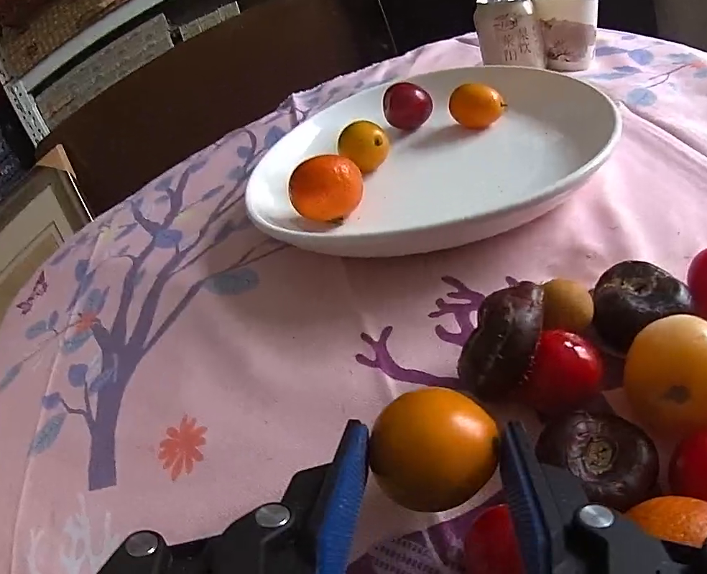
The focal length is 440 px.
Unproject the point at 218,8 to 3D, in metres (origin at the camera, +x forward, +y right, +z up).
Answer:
(0.940, -0.376, 0.711)

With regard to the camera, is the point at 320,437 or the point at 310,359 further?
the point at 310,359

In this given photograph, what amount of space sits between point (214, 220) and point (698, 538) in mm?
378

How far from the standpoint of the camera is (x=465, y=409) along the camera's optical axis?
11.4 cm

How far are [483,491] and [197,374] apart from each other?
160 millimetres

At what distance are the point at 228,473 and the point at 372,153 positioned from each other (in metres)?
0.220

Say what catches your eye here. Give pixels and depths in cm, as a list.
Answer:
- round orange fruit (435, 449): 10.6 cm
- white plate (539, 167): 25.1 cm
- pink worktop (209, 354): 23.5 cm

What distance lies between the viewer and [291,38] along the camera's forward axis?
3.174 feet

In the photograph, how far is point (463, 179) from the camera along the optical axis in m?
0.268

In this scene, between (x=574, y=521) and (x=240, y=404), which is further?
(x=240, y=404)

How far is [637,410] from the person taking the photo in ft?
0.396

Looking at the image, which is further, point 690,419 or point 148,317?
point 148,317

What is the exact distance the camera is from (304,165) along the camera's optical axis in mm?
253

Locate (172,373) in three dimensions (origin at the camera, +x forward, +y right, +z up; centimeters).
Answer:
(23.6, -10.5, -4.7)

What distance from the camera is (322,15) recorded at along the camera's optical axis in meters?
0.958

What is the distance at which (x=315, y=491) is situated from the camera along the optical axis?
0.088 metres

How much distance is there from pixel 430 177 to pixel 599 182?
10.8 cm

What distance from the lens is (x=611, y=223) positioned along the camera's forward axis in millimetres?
204
